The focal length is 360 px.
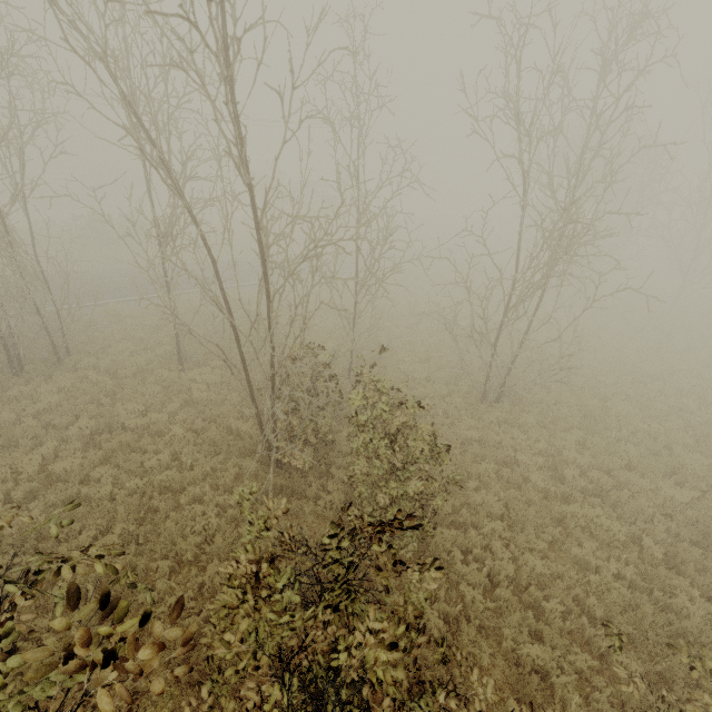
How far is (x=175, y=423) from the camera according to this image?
10.5 metres

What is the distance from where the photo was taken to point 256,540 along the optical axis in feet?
12.0

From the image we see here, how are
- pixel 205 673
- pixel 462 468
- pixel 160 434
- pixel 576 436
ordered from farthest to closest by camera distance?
pixel 576 436 → pixel 160 434 → pixel 462 468 → pixel 205 673

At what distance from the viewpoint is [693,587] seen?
24.2 feet

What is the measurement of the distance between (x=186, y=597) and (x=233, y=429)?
16.8ft

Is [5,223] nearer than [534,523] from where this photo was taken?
No

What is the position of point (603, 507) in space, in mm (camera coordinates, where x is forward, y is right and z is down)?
(9000, 6258, 3839)

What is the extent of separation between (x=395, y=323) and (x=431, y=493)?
13.1m

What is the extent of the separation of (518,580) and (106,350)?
15843 mm

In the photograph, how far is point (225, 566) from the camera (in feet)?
22.0

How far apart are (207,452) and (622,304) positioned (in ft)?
96.6

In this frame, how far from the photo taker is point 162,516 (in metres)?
7.90

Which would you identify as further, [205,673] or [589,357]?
[589,357]

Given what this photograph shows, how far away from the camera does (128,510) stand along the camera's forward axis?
7492 mm

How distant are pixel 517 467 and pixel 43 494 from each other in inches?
469

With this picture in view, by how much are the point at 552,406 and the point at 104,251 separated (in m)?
32.6

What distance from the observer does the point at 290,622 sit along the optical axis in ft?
11.9

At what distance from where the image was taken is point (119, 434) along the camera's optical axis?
10.1 metres

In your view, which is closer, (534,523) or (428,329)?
(534,523)

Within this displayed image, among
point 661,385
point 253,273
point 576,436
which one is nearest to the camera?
point 576,436

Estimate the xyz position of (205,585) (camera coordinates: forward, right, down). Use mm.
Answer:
(6254, -2648, 4036)
